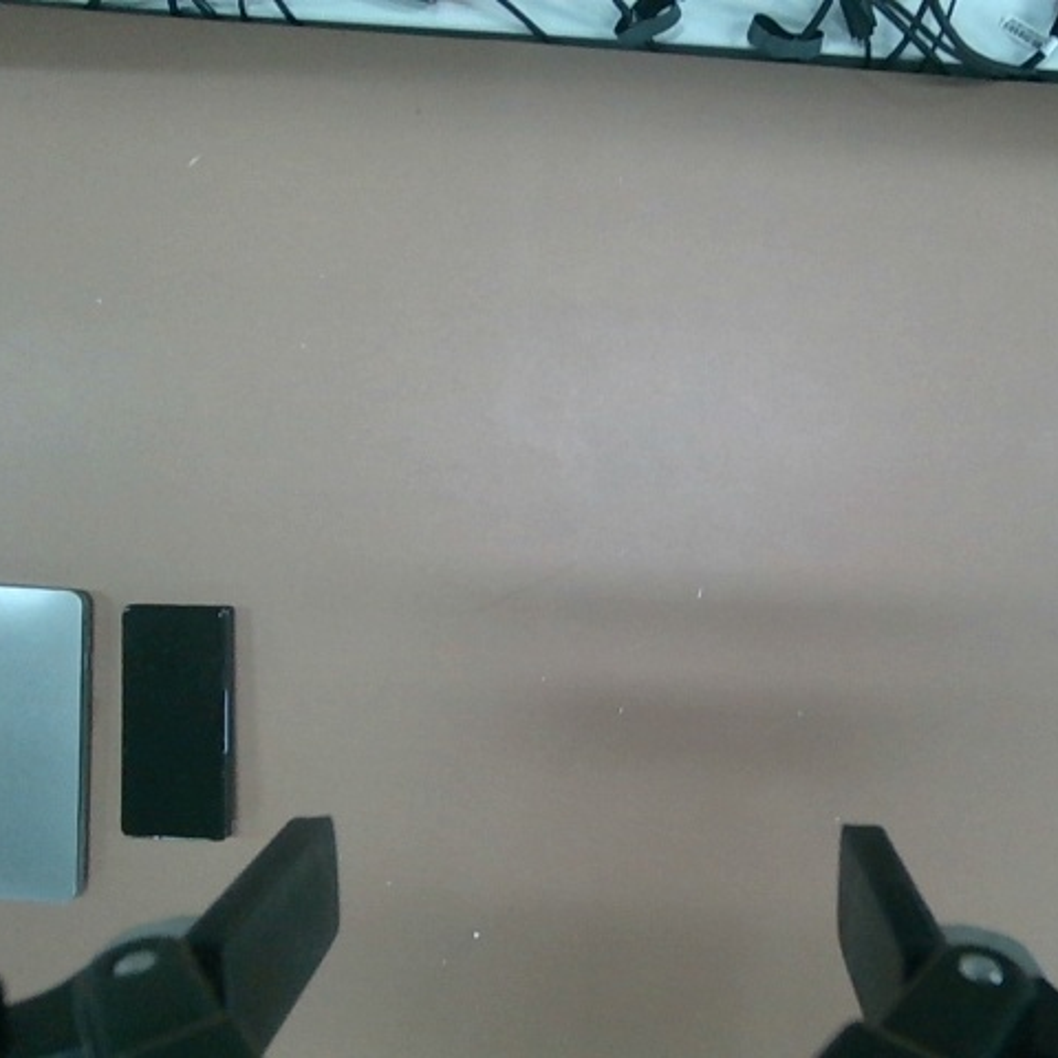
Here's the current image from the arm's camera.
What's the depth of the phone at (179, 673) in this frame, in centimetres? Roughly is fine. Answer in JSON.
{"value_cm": 57}
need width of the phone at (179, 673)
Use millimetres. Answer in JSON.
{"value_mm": 74}
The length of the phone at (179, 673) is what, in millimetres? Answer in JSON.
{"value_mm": 155}
